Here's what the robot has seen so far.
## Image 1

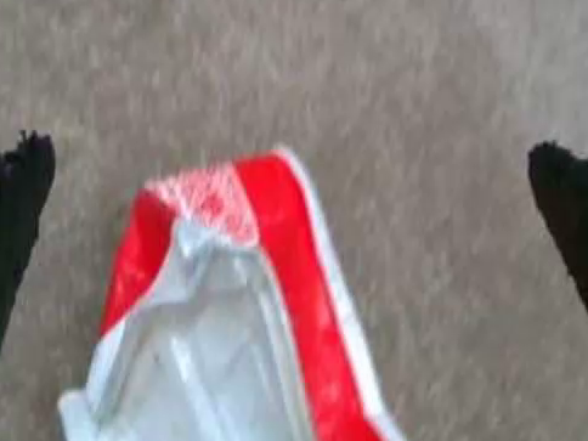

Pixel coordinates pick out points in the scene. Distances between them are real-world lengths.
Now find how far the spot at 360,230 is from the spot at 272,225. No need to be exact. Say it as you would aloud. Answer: two inches
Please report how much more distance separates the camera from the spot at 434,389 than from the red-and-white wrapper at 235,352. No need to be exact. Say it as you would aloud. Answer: two inches
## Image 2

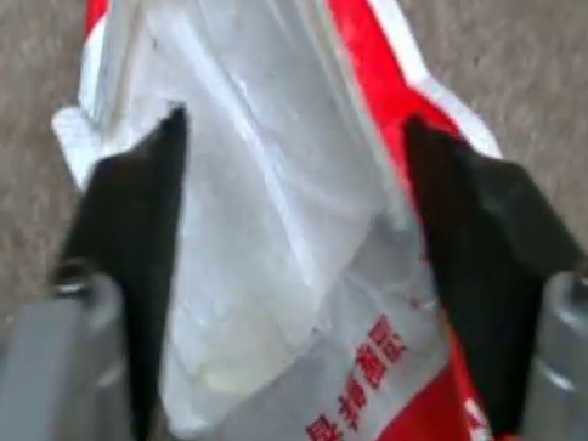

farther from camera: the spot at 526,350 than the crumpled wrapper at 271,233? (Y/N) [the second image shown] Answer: N
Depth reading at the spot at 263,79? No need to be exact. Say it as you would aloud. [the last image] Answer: five inches
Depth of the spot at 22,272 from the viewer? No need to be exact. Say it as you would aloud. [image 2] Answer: six inches
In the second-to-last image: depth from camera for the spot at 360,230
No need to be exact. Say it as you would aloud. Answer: ten inches
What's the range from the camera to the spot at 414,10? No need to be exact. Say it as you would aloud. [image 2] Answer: eight inches
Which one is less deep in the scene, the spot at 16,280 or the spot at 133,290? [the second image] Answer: the spot at 133,290
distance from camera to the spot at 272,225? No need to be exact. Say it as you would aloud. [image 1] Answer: eight inches
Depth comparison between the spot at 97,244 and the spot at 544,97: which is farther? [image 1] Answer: the spot at 544,97
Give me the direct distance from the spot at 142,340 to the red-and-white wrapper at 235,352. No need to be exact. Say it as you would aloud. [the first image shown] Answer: one inch
